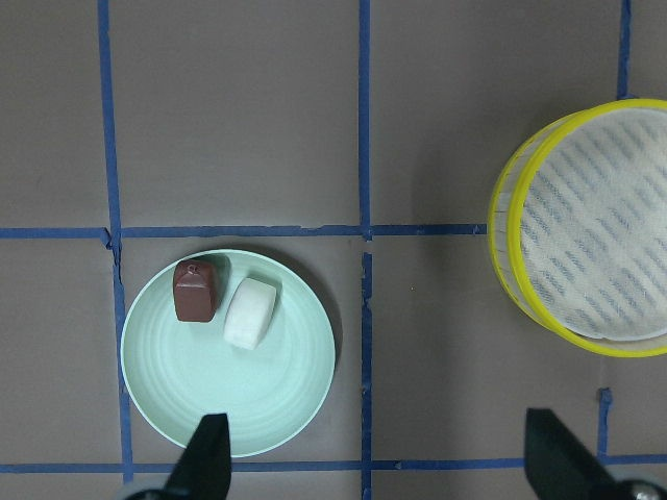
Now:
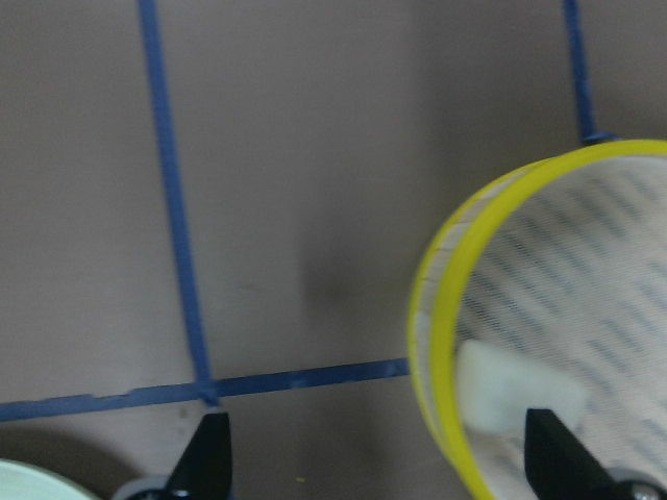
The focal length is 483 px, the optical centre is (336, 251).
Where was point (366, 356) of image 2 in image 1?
[462, 221]
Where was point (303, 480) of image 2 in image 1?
[416, 290]
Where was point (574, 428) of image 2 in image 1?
[581, 268]
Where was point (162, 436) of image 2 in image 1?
[337, 254]
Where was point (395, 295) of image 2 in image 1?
[485, 186]
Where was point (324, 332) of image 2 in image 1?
[439, 204]
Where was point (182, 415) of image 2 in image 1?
[349, 243]
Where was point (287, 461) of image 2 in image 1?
[407, 278]
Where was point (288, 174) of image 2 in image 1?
[430, 104]
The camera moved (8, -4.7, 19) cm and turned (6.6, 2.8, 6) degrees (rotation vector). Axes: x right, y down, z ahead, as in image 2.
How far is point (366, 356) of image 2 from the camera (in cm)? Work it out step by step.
Match in image 1: (462, 221)
Lens distortion: small
Without the rotation = (462, 221) rotated by (-6.6, -2.8, -6) degrees = (436, 265)
Disparity in y = 265 - 356 = -91 px
Pixels from centre = 265 - 251 = 14 px
Depth = (focal length × move down - pixels from centre × move ahead) / disparity = (483 × (-4.7) - 14 × 19) / (-91) = (-2270.1 - 266) / (-91) = -2536.1 / (-91) = 27.9 cm
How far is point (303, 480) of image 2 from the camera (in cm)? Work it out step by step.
Match in image 1: (416, 290)
Lens distortion: small
Without the rotation = (416, 290) rotated by (-6.6, -2.8, -6) degrees = (400, 339)
Disparity in y = 339 - 480 = -141 px
Pixels from centre = 339 - 251 = 88 px
Depth = (focal length × move down - pixels from centre × move ahead) / disparity = (483 × (-4.7) - 88 × 19) / (-141) = (-2270.1 - 1672) / (-141) = -3942.1 / (-141) = 28.0 cm
